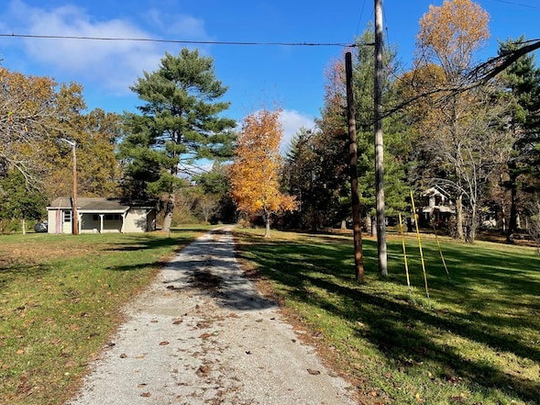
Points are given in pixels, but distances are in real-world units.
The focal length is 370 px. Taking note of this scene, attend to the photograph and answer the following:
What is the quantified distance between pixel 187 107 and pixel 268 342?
26682 millimetres

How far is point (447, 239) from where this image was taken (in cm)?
2724

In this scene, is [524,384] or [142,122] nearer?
[524,384]

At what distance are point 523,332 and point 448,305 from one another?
5.33 feet

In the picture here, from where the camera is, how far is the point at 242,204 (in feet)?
83.5

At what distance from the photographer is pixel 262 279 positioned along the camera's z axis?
9.80m

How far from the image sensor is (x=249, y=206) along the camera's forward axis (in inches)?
996

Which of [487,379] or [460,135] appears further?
[460,135]

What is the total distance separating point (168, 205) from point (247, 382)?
92.7 feet

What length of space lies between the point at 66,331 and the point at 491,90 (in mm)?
22404

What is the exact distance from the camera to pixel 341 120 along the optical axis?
1082 inches

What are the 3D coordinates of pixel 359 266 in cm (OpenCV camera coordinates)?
(232, 166, 949)

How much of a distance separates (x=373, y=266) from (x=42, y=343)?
31.5 ft

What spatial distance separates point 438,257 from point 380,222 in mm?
6562

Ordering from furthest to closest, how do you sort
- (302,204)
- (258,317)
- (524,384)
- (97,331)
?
(302,204)
(258,317)
(97,331)
(524,384)

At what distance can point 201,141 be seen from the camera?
2942cm

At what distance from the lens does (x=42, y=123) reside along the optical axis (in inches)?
234

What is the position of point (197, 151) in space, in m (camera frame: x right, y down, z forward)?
(-5.85, -4.13, 29.74)

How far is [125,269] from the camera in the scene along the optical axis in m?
10.7

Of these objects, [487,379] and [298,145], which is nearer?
[487,379]

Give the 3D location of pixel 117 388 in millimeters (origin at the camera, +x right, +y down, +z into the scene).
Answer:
(-1548, 1883, 3709)

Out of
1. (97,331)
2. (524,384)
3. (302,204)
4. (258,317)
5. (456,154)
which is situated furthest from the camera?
(302,204)

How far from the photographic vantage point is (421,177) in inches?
1244
